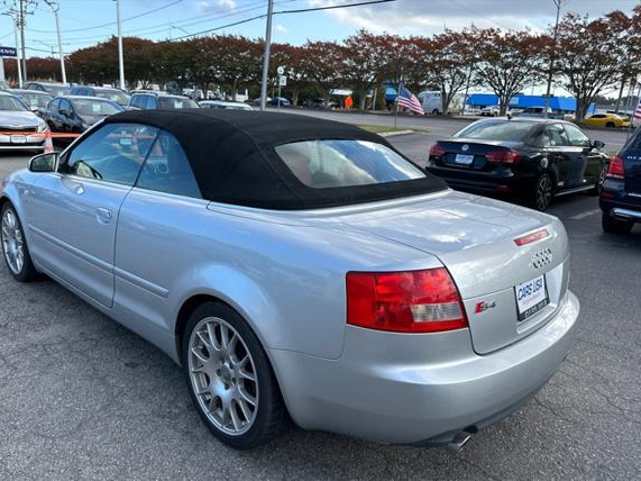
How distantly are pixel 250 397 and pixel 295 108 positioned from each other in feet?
164

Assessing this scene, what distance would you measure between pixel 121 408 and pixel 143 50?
208ft

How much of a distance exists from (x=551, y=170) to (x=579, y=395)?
5.90 metres

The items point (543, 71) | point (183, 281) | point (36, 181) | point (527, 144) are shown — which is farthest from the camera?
point (543, 71)

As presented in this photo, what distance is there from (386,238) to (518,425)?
1.37 metres

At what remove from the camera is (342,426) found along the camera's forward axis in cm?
214

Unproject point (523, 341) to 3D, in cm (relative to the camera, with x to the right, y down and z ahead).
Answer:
(87, 43, 232)

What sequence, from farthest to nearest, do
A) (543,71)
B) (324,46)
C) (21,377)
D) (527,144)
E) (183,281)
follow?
(324,46)
(543,71)
(527,144)
(21,377)
(183,281)

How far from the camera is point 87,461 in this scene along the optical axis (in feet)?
7.84

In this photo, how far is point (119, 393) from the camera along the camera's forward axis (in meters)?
2.94

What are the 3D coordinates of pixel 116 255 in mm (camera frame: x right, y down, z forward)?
(-1165, 86, 3045)

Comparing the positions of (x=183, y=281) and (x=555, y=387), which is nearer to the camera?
(x=183, y=281)

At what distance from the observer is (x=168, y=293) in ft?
8.79

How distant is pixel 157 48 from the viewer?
57732mm

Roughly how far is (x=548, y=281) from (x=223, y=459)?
172cm

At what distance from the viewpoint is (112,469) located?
2.35m

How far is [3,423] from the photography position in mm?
2627

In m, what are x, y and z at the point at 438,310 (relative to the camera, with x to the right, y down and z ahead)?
(0.44, 0.26, 2.00)

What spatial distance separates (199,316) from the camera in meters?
2.55

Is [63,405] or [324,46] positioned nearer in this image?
[63,405]

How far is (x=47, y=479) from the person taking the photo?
2.27 m

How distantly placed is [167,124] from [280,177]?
0.90 metres
